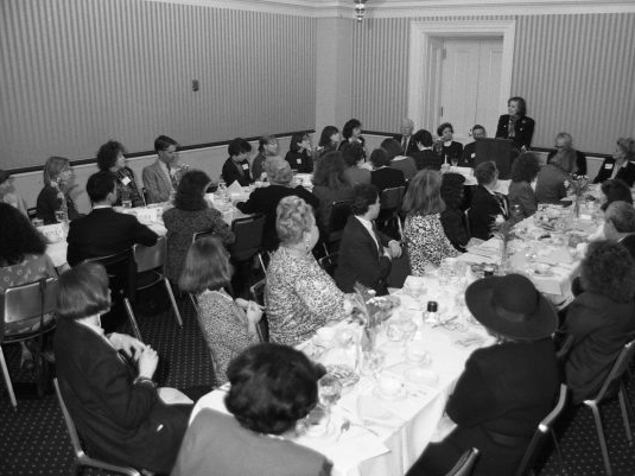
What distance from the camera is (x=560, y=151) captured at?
6804 millimetres

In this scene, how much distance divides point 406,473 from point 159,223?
144 inches

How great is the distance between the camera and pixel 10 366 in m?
4.80

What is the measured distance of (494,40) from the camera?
10.2 meters

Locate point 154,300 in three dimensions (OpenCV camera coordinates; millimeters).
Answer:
(-1589, 616, 5896)

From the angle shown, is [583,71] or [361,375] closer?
[361,375]

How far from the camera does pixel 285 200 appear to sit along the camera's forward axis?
3.66 meters

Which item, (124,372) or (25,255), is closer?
(124,372)

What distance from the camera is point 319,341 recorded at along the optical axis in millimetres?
3136

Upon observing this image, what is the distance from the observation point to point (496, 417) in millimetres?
2452

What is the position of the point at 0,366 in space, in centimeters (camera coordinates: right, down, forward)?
(-230, 93, 440)

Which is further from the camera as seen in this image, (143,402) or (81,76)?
(81,76)

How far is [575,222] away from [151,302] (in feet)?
13.7

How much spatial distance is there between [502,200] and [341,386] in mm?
3654

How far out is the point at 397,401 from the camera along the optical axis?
2653mm

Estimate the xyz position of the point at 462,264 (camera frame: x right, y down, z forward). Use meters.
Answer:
(1.03, 0.19, 4.22)

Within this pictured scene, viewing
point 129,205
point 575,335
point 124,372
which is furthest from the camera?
point 129,205

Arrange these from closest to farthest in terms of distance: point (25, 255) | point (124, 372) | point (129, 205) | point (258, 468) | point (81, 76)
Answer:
point (258, 468) < point (124, 372) < point (25, 255) < point (129, 205) < point (81, 76)

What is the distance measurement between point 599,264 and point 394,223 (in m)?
4.62

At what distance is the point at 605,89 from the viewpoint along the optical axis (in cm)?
903

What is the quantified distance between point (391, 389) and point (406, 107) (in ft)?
29.3

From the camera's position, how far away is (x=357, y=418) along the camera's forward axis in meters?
2.54

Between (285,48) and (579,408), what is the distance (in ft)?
26.9
